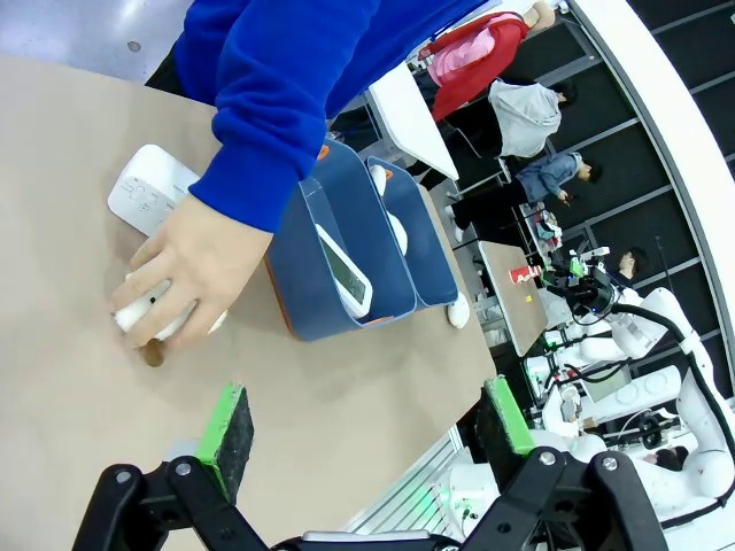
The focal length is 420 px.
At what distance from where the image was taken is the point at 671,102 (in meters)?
3.011

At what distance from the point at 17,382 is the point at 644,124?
4.525m

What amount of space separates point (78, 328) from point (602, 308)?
96.2 cm

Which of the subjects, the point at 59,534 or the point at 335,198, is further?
the point at 335,198

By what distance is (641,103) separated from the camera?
3.190 m

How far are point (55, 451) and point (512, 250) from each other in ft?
8.355

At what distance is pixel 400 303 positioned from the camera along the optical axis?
640 mm

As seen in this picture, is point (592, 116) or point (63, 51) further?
point (592, 116)

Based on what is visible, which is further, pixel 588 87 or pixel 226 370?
pixel 588 87

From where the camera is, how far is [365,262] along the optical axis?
0.671m

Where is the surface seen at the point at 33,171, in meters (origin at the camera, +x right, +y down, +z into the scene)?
(-0.317, -0.105, 0.296)

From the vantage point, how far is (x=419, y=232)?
833 millimetres

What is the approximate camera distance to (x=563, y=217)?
12.982ft

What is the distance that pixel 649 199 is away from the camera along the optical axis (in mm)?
3437

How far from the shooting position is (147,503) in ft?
0.280

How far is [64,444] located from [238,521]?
11.11 inches

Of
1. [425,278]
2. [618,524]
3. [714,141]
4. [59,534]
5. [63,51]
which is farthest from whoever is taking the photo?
[714,141]

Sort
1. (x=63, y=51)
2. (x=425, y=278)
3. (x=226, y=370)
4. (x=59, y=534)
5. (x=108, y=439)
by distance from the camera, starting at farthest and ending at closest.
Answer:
1. (x=63, y=51)
2. (x=425, y=278)
3. (x=226, y=370)
4. (x=108, y=439)
5. (x=59, y=534)

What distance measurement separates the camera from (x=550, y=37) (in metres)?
3.510

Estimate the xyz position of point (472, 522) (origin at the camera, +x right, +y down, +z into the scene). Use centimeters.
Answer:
(26.2, 59.8, 89.3)

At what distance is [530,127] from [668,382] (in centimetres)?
270.6

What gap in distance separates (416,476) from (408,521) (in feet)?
0.369

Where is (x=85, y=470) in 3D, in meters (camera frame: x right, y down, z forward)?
(-0.227, 0.152, 0.258)
